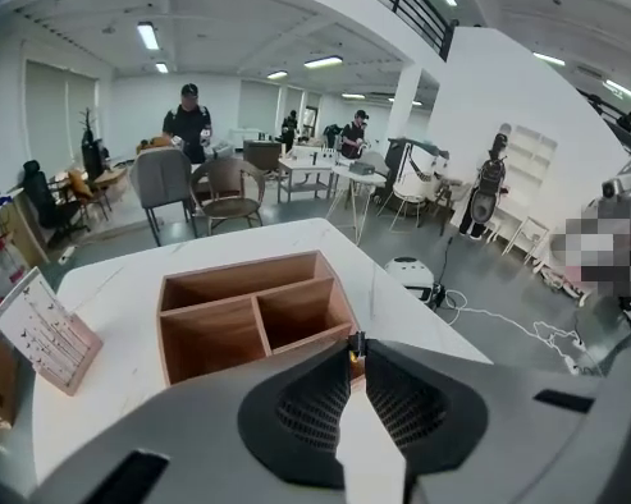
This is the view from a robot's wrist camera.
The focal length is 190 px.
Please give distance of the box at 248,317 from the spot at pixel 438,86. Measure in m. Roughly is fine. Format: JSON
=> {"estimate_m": 4.78}
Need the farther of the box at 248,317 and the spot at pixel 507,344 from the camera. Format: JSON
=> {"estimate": "spot at pixel 507,344"}
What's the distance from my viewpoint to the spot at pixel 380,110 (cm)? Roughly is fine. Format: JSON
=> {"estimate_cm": 397}
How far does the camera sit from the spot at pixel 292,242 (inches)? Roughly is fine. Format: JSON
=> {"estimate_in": 19}
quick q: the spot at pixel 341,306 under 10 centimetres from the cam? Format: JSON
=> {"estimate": false}
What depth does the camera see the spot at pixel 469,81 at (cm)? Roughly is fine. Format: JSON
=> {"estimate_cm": 196}
